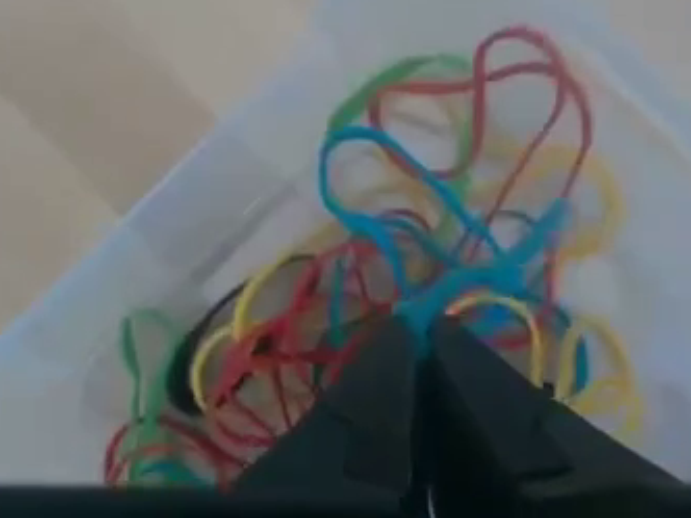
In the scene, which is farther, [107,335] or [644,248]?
[107,335]

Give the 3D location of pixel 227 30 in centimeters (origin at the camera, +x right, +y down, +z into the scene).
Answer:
(-4.0, -7.7, 22.7)

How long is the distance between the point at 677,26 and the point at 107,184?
0.19 meters

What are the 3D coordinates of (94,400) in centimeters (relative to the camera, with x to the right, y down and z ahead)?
(-8.5, 4.8, 23.1)

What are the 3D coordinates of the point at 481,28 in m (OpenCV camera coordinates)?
(0.044, -0.074, 0.216)

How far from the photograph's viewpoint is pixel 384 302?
0.653 feet

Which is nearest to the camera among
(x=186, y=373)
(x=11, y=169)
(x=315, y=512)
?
(x=315, y=512)

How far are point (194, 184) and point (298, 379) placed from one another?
77mm

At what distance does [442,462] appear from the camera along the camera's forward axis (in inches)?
3.27

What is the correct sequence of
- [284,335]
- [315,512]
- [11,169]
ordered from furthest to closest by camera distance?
[11,169]
[284,335]
[315,512]

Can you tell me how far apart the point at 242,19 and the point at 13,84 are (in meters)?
0.09

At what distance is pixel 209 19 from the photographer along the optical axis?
0.23 m

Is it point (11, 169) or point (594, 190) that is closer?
point (594, 190)

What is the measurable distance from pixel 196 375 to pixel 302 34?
4.53 inches

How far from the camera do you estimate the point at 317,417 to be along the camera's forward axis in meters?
0.07

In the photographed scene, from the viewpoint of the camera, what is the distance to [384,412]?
70mm

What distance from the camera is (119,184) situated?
0.758 feet

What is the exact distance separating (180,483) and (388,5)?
0.557 feet

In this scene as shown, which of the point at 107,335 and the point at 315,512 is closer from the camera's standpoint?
the point at 315,512

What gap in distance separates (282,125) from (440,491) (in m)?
0.16

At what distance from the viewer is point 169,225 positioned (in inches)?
8.99

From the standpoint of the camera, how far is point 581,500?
4.7cm

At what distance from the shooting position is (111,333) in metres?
0.23
